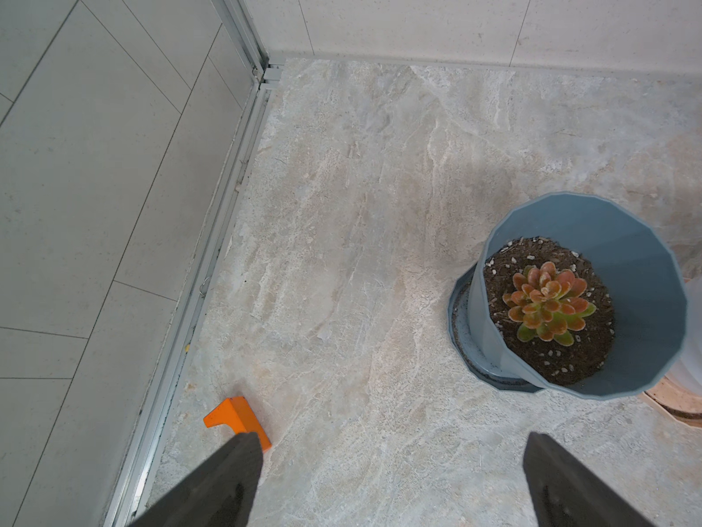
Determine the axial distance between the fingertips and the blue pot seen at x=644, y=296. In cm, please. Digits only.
13.3
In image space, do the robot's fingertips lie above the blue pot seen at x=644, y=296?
no
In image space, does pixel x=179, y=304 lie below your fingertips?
no
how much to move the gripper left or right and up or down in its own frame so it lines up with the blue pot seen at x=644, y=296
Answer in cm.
right: 19.5, then down: 2.7
